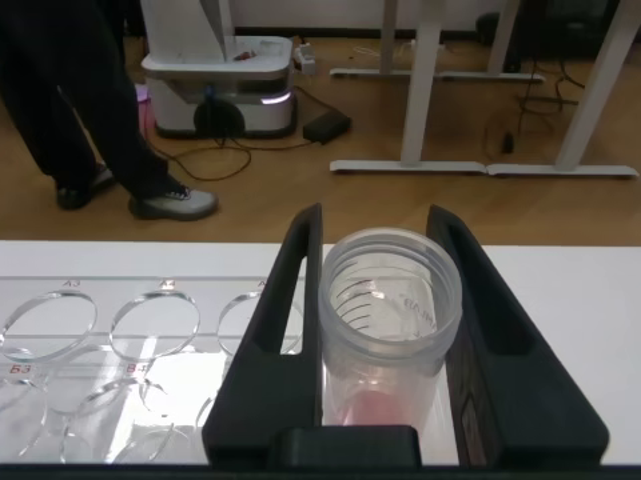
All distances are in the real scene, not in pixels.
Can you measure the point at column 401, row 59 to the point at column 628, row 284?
about 2.55 meters
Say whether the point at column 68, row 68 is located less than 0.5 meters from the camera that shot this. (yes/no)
no
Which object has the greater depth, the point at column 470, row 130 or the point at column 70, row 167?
the point at column 470, row 130
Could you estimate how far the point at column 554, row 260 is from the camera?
about 0.26 meters
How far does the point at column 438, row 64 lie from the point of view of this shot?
about 2.50 meters
